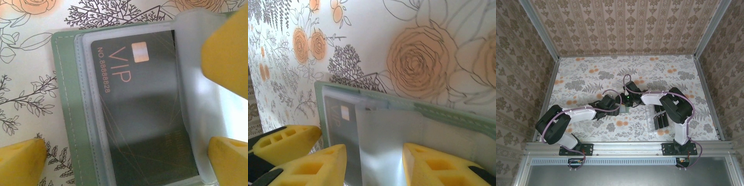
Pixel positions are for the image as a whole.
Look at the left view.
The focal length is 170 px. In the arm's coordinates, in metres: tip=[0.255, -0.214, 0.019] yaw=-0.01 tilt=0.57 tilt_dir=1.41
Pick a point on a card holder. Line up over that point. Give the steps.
Card holder: at (65, 109)
Going straight down, the gripper lands at: (127, 145)
Gap right in the image ≈ -0.034 m
Gap up in the image ≈ 0.020 m
Image right, in the arm's axes = (cos(yaw), sin(yaw)) = (cos(-0.01), sin(-0.01)) = (1.000, -0.010)
Image up, in the arm's axes = (-sin(yaw), cos(yaw)) = (0.010, 1.000)
Move = gap right * image right + gap up * image up = -0.034 * (1.000, -0.010) + 0.020 * (0.010, 1.000) = (-0.034, 0.020) m
New position = tip + move = (0.255, -0.214) + (-0.034, 0.020) = (0.221, -0.194) m
Length of the move = sqrt((-0.034)^2 + 0.020^2) = 0.039 m
Already lined up (within 0.02 m)? 0.039 >= 0.02, so no
